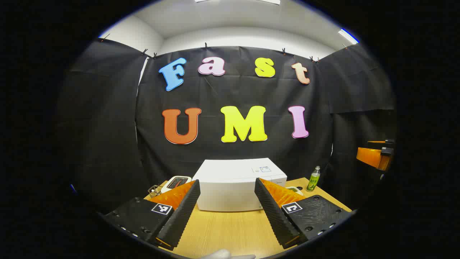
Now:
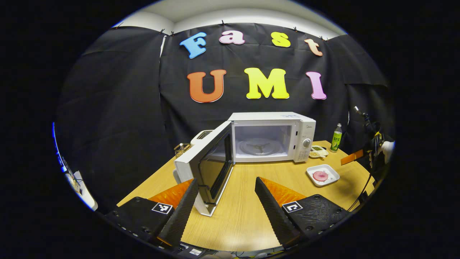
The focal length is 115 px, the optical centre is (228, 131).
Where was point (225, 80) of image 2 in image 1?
[199, 120]
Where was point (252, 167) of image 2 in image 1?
[220, 214]
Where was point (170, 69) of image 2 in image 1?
[147, 102]
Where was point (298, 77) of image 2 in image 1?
[279, 114]
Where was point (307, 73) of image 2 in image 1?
[289, 108]
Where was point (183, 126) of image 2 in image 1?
[159, 165]
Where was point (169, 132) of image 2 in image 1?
[146, 168]
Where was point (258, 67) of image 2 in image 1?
[236, 105]
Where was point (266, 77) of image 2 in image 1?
[244, 117]
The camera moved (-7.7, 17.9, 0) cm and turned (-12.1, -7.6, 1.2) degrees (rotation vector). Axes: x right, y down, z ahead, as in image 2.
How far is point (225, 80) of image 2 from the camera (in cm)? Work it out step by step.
Match in image 1: (199, 120)
Lens distortion: too large to triangulate
Depth by eye ≈ 77.5 cm
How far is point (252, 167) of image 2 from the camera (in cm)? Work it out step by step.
Match in image 1: (220, 214)
Lens distortion: too large to triangulate
Depth by eye ≈ 49.8 cm
